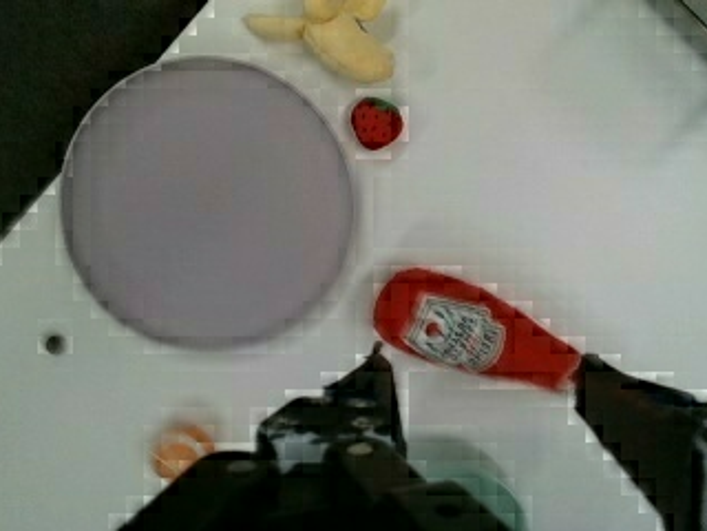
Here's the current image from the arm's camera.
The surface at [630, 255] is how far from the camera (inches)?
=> 23.4
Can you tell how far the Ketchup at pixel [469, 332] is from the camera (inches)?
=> 21.5
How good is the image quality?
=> The image is soft and low in resolution, with blocky compression marks around the edges of objects.
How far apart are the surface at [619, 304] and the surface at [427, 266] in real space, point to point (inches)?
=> 6.8
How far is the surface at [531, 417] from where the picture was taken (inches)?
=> 23.3
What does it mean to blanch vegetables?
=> Boil briefly, then cool in ice water
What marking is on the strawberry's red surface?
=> Small dark specks
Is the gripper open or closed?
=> It's open
